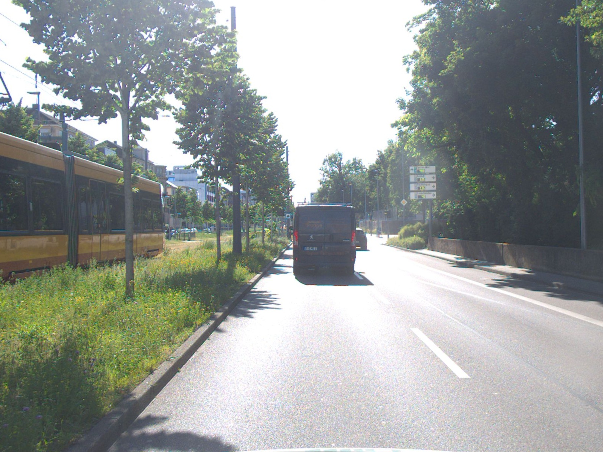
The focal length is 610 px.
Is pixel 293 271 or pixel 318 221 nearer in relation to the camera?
pixel 318 221

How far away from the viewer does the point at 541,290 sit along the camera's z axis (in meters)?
14.6

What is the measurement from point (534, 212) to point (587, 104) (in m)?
6.06

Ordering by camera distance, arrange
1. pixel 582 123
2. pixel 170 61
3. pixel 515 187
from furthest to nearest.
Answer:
pixel 515 187, pixel 582 123, pixel 170 61

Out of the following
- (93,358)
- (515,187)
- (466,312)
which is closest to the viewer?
(93,358)

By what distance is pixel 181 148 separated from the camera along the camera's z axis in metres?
19.8

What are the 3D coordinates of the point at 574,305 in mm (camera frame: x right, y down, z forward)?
(5384, 1488, 11845)

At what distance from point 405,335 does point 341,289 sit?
20.6 ft

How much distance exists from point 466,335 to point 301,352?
257cm

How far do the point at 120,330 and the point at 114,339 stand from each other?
0.97 m

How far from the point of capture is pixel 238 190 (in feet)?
82.1

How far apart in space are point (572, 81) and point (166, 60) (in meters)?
15.6

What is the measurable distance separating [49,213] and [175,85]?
672 cm

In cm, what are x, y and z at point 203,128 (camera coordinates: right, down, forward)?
(-333, -316, 2073)

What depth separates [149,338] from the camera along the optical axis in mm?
7043

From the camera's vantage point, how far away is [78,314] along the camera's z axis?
29.2ft

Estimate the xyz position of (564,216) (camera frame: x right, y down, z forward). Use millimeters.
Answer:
(9410, -328, 21489)

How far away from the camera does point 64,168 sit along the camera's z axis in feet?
53.6

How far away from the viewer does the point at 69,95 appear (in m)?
9.62

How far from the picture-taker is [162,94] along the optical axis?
10.6 m

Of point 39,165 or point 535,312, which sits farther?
point 39,165

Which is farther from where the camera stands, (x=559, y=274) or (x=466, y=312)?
(x=559, y=274)

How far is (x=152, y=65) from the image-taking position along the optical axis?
968 cm
